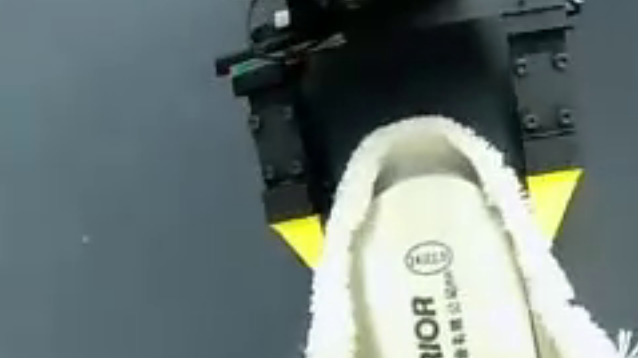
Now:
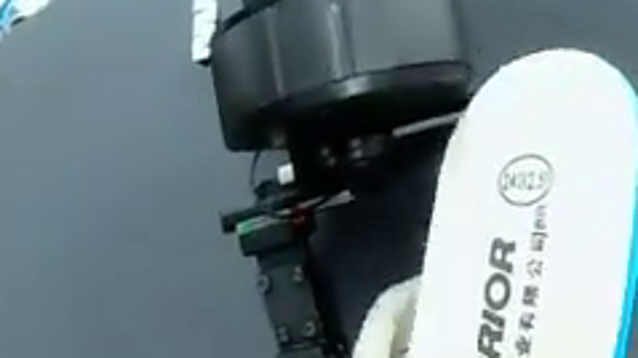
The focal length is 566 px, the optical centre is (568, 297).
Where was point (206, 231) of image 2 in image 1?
[203, 81]
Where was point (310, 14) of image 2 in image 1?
out of view
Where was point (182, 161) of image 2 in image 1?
[182, 15]
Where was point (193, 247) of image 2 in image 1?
[189, 97]
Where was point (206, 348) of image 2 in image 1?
[198, 194]
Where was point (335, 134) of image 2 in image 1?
out of view
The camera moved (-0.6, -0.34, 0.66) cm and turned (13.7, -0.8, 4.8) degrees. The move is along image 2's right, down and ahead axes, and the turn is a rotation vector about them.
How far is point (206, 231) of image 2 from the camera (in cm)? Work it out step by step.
Same point in image 1: (203, 81)
Lens distortion: too large to triangulate
Depth: about 24.0 cm
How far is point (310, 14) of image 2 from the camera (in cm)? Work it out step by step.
Same point in image 1: out of view, so can't triangulate
Depth: about 10.0 cm
